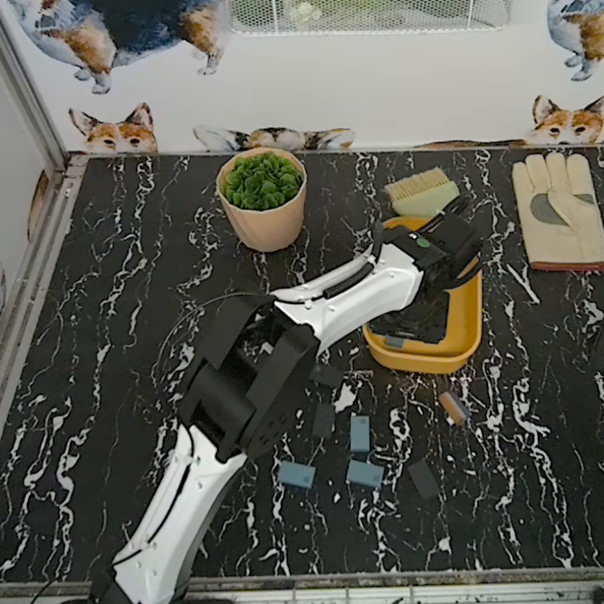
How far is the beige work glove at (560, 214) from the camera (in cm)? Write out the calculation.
Physical size ~ 12.9 cm
Opposite edges: (524, 222), (597, 207)
Size in the image = sqrt((597 - 524)**2 + (222 - 207)**2) = 75 px
Focal length ~ 680 px
Distance = focal length * physical size / size in the image = 680 * 12.9 / 75 = 117.0 cm
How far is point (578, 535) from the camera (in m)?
0.824
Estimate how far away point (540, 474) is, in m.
0.871
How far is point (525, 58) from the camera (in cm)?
113.7
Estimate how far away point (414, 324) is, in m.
0.853
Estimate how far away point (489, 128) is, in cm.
125.5
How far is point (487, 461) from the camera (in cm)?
88.2
